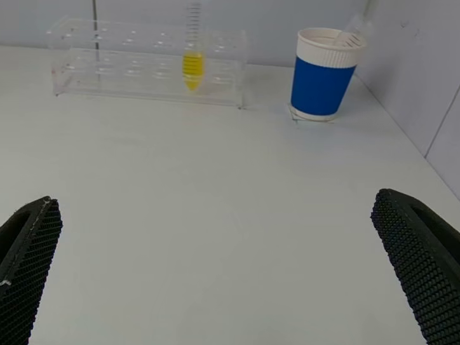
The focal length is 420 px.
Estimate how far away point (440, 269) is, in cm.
9.2
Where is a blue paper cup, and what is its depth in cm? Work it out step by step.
Position in the image: (326, 61)
Edge pixels: (323, 120), (333, 29)
Apparent size = √((333 - 323)² + (120 - 29)²) = 92 px
True size ≈ 10.9 cm
Depth = focal length × true size / apparent size = 420 × 10.9 / 92 = 49.8 cm
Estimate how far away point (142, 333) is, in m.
0.25
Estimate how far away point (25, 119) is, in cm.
45.7
